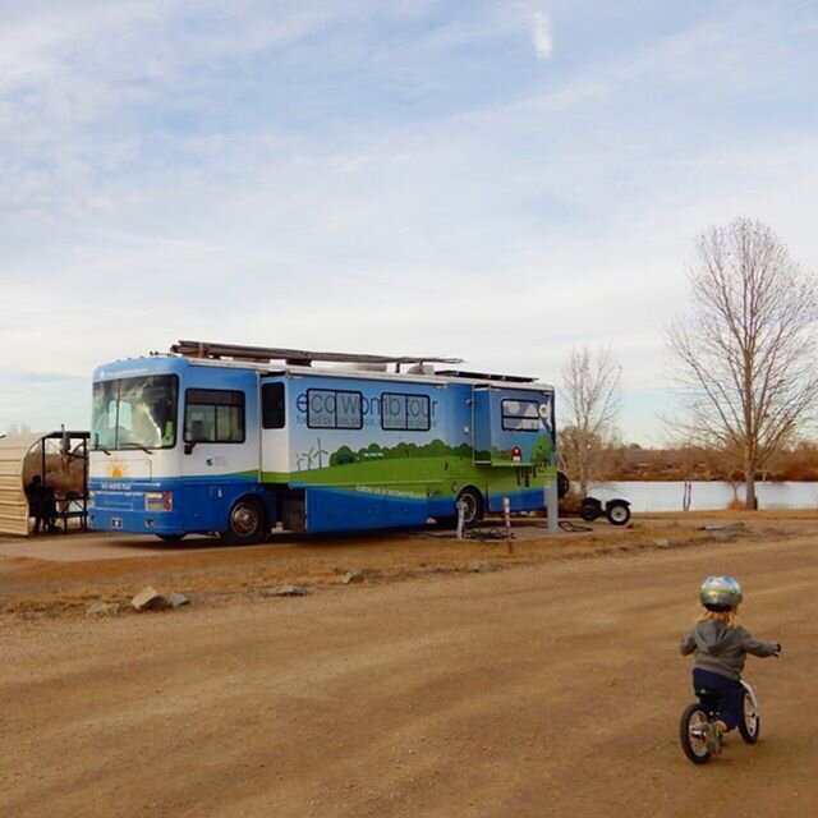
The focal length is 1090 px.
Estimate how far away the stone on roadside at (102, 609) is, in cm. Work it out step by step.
Endpoints: (86, 609), (119, 609)
Real size ≈ 34.9 cm
Size in pixels = 119 - 86 = 33 px
Depth = focal length × real size / size in pixels = 1090 × 34.9 / 33 = 1152.8 cm
